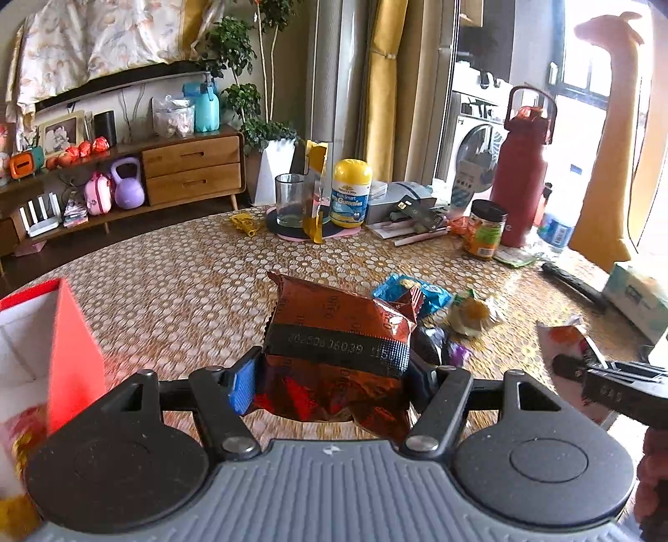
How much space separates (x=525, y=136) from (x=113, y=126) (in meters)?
1.78

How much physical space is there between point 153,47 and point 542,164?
5.469 ft

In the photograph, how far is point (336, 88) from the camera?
1362mm

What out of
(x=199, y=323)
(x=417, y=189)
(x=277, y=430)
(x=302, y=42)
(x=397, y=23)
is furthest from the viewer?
(x=302, y=42)

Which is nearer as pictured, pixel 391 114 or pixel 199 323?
pixel 199 323

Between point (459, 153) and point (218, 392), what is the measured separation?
5.848 ft

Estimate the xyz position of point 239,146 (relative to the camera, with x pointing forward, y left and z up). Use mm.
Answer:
(1388, 452, 639)

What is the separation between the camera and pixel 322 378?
0.370ft

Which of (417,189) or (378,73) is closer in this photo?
(417,189)

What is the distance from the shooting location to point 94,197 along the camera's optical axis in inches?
45.84

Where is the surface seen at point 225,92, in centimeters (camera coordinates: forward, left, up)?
(136.8, 55.6, 96.8)

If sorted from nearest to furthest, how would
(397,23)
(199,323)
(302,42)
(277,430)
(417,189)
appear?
(277,430) → (199,323) → (417,189) → (397,23) → (302,42)

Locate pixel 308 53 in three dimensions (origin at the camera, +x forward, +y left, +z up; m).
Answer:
(1.330, 0.122, 1.166)

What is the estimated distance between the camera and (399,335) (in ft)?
0.38

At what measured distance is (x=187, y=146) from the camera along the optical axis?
126.5 cm

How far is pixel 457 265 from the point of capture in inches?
17.67

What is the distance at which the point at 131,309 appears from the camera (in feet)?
1.07

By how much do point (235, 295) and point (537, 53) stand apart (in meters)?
2.57

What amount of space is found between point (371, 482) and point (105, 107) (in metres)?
1.92

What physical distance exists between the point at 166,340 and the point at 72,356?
0.13m

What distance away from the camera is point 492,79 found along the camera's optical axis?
55.66 inches

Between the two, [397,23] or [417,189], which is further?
[397,23]

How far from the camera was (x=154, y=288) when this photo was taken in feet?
1.18
